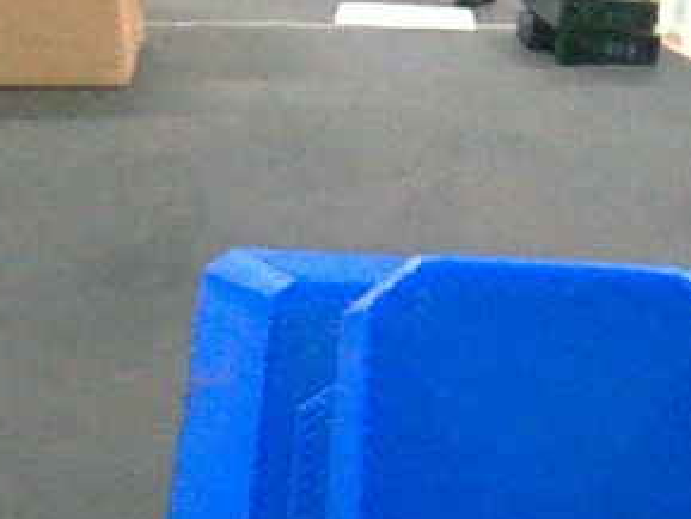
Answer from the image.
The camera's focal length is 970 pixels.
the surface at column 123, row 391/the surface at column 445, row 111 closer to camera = surface at column 123, row 391
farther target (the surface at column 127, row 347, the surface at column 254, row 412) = surface at column 127, row 347
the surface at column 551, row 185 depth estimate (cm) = 88.9
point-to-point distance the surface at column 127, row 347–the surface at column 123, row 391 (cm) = 5.0
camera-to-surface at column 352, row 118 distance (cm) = 105.7
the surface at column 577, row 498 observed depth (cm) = 6.0
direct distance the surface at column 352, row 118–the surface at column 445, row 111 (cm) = 10.8
